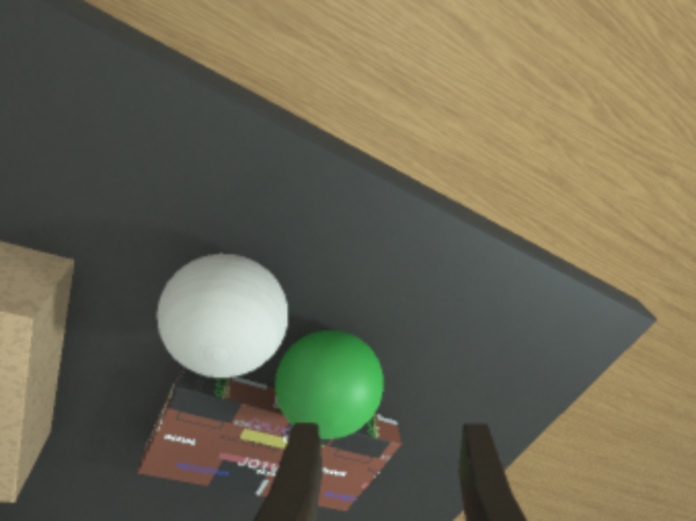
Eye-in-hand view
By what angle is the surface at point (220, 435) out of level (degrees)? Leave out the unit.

0

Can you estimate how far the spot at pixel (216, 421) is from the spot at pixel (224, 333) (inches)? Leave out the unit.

4

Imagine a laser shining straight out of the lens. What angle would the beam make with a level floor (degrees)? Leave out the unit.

59

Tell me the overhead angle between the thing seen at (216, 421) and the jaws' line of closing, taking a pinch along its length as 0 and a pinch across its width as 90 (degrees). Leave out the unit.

30

